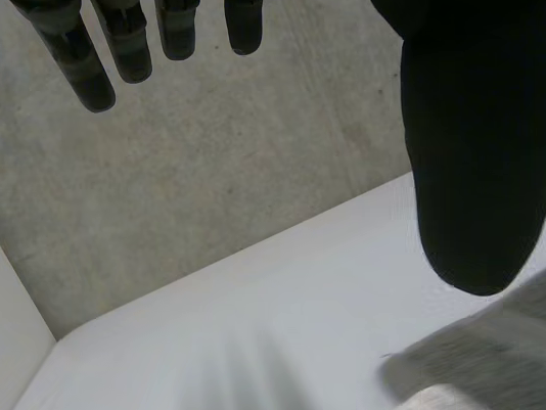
Camera-wise, the point at (x=5, y=404) or the point at (x=191, y=406), which is closer?
=> The point at (x=191, y=406)
which is deeper the point at (x=241, y=348) or the point at (x=241, y=244)
=> The point at (x=241, y=244)
The point at (x=41, y=91) or the point at (x=274, y=408): which one is nearer the camera?
=> The point at (x=274, y=408)
